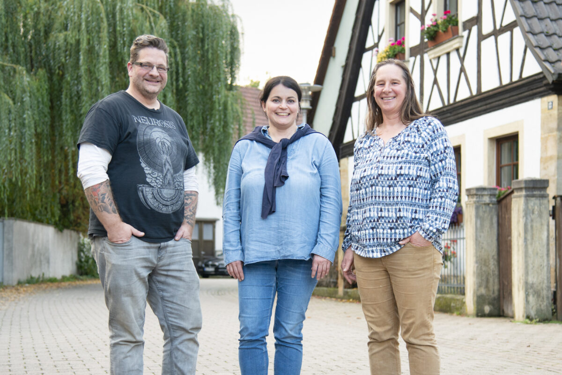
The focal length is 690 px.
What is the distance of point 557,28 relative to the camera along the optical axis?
36.7 feet

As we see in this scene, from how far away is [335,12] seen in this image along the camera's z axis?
19156 millimetres

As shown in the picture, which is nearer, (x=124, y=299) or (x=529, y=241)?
(x=124, y=299)

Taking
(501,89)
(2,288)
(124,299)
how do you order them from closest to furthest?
(124,299) < (501,89) < (2,288)

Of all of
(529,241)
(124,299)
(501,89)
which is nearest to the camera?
(124,299)

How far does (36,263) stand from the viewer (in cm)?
1997

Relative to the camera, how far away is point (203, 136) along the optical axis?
15.2 metres

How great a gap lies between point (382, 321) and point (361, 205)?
637 mm

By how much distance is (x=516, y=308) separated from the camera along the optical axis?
30.3 feet

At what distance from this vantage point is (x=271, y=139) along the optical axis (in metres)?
3.87

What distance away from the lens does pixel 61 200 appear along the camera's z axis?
1934cm

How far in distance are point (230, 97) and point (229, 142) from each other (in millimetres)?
976

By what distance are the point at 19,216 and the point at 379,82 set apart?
17398mm

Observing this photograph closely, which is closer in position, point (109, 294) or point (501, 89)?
point (109, 294)

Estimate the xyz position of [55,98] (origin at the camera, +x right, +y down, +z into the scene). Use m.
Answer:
(-4.55, -1.80, 13.91)

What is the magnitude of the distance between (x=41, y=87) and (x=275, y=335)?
10851 millimetres

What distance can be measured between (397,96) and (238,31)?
11978 mm

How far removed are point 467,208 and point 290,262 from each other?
22.6 feet

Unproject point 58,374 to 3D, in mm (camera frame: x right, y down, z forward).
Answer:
(-1766, 1486, 5457)

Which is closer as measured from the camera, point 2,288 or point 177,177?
point 177,177

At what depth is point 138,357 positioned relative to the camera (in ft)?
11.9

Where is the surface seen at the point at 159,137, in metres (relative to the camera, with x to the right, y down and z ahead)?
(-0.67, -0.27, 3.77)

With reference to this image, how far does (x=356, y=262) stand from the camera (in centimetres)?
379
